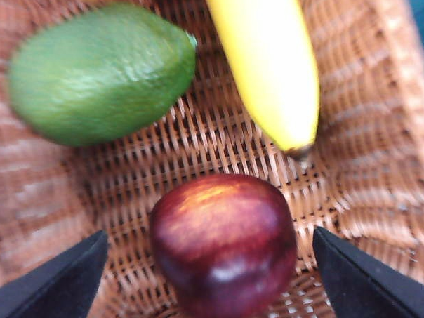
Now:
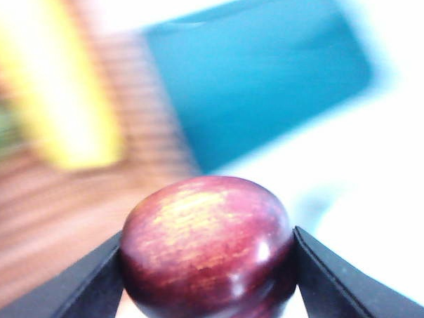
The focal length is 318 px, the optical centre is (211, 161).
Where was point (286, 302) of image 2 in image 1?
moved
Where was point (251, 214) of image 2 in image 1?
moved
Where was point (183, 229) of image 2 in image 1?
moved
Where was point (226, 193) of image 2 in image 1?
moved
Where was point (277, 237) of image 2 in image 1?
moved
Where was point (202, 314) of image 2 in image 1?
moved
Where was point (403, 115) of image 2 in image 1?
out of view
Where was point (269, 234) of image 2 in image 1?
moved
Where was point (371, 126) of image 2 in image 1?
out of view
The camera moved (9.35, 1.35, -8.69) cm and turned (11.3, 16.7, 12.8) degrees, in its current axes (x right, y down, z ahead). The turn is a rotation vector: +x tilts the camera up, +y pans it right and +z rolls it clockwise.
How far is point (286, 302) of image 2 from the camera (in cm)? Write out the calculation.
In image 1: it moved, so can't triangulate
Depth ≈ 11.0 cm
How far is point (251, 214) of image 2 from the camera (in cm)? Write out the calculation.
In image 1: it moved, so can't triangulate
Depth ≈ 10.3 cm
